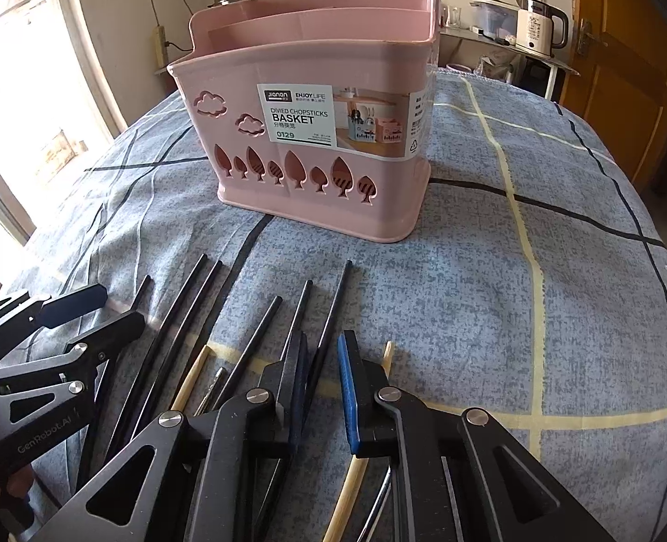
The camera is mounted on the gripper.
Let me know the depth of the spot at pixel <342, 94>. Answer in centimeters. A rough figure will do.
10 cm.
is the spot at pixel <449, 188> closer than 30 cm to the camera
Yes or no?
Yes.
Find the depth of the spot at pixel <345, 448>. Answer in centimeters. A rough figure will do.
10 cm.
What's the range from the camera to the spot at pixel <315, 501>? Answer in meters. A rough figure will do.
0.09 m.
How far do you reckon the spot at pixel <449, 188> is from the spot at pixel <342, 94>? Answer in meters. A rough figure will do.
0.11 m.
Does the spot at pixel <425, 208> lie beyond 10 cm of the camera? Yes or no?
Yes.
